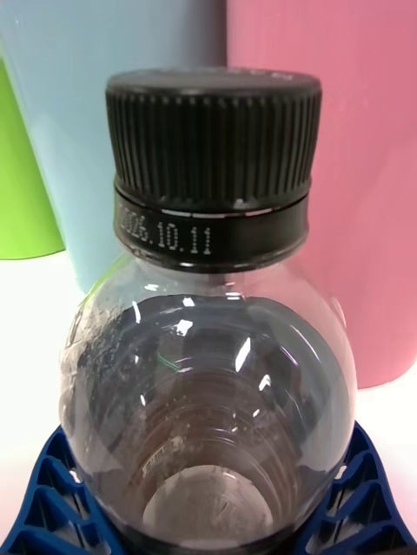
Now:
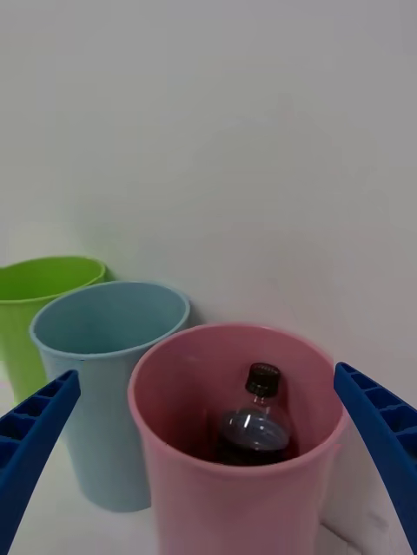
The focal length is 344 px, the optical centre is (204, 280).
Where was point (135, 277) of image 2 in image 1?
out of view
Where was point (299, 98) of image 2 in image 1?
out of view
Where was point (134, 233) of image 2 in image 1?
out of view
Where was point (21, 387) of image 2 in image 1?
out of view
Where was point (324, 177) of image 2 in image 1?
out of view
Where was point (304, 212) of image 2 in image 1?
out of view
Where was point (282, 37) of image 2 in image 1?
out of view
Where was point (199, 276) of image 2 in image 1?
out of view
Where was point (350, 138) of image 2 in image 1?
out of view
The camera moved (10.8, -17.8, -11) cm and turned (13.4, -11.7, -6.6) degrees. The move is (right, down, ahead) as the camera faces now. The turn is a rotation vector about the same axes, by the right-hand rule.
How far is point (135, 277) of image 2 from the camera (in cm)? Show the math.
In image 1: out of view, so can't triangulate
Depth: about 47.1 cm
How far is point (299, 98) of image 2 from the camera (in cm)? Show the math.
In image 1: out of view, so can't triangulate
Depth: about 25.7 cm
